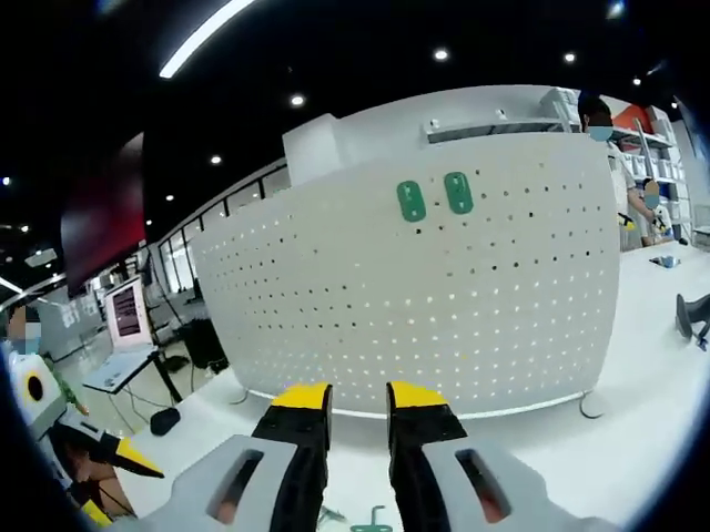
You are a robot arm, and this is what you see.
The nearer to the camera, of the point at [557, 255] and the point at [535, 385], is the point at [557, 255].
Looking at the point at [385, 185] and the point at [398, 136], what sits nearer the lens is the point at [385, 185].
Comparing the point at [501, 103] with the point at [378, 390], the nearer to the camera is the point at [378, 390].
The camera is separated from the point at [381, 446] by 271 millimetres.
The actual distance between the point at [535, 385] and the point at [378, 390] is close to 234 millimetres.
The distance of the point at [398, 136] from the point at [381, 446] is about 2783 millimetres.
